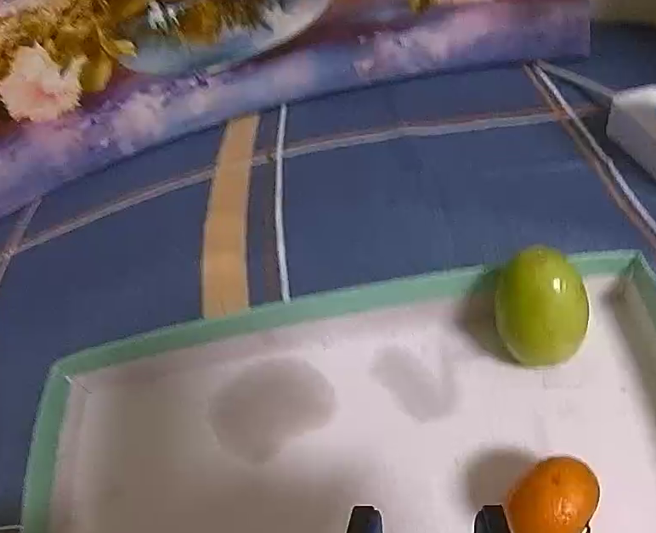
### need distance point (127, 471) to point (16, 124)
(in centimetres)
33.0 cm.

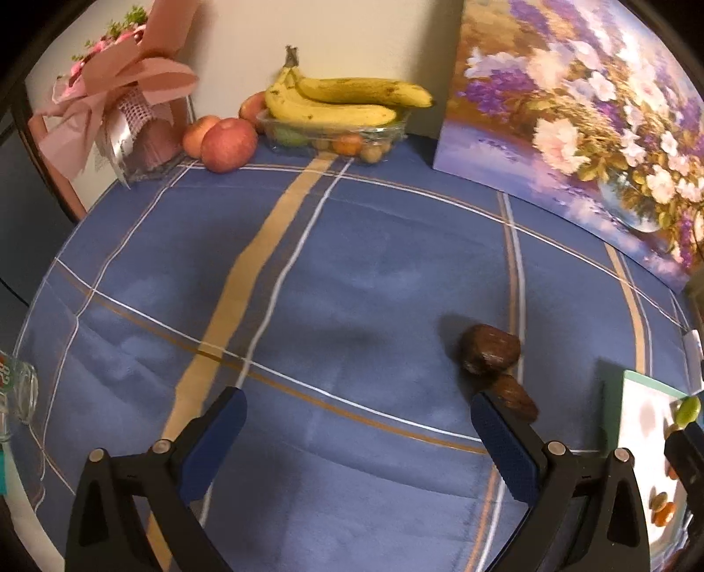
### need distance point (130, 306) to point (158, 378)
(in centimetres)
8.7 cm.

